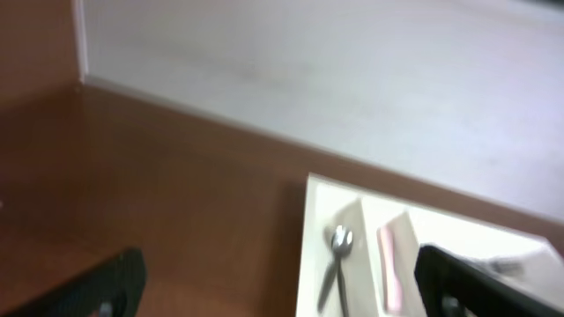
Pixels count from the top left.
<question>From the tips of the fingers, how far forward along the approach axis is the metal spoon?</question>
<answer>256 millimetres</answer>
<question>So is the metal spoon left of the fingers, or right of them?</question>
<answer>Right</answer>
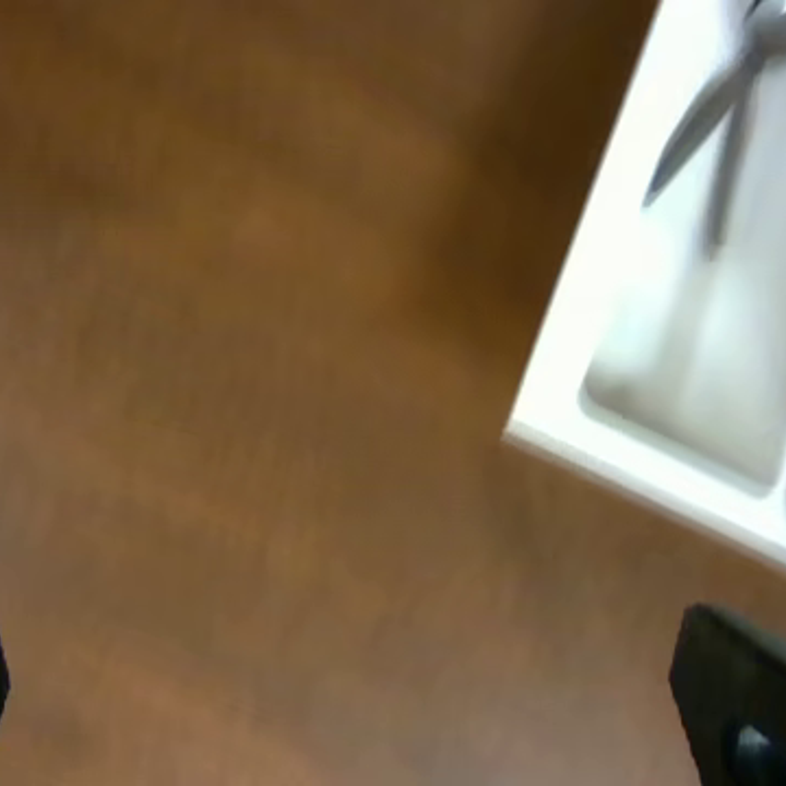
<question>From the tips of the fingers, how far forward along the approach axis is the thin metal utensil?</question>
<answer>271 millimetres</answer>
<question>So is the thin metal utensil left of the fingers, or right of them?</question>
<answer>Right</answer>
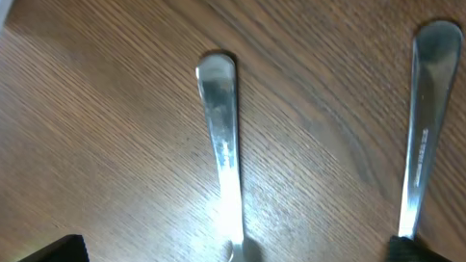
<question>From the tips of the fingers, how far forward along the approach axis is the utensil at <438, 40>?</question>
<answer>65 millimetres</answer>
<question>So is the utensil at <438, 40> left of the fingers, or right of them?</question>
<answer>Right</answer>
